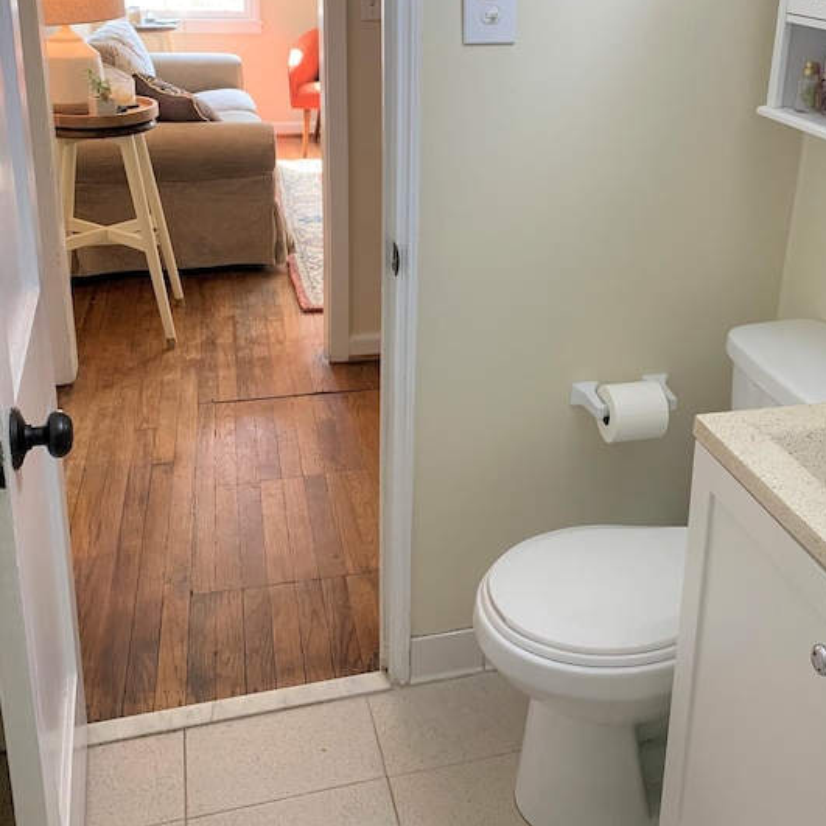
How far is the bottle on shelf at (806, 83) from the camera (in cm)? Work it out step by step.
Edges: (812, 60), (804, 112)
Physical size ~ 8.8 cm
Size in the image = sqrt((812 - 804)**2 + (112 - 60)**2) = 53 px
Focal length ~ 1040 px
Depth = focal length * physical size / size in the image = 1040 * 8.8 / 53 = 172.7 cm
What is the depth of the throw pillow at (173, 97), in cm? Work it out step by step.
Edges: (134, 82), (217, 121)
Physical size ~ 37.0 cm
Size in the image = sqrt((217 - 134)**2 + (121 - 82)**2) = 92 px
Depth = focal length * physical size / size in the image = 1040 * 37.0 / 92 = 418.3 cm
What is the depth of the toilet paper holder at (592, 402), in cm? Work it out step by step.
Edges: (570, 401), (672, 391)
Physical size ~ 19.7 cm
Size in the image = sqrt((672 - 570)**2 + (401 - 391)**2) = 102 px
Depth = focal length * physical size / size in the image = 1040 * 19.7 / 102 = 200.9 cm
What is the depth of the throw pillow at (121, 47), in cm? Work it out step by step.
Edges: (114, 19), (153, 77)
Physical size ~ 31.4 cm
Size in the image = sqrt((153 - 114)**2 + (77 - 19)**2) = 70 px
Depth = focal length * physical size / size in the image = 1040 * 31.4 / 70 = 466.5 cm
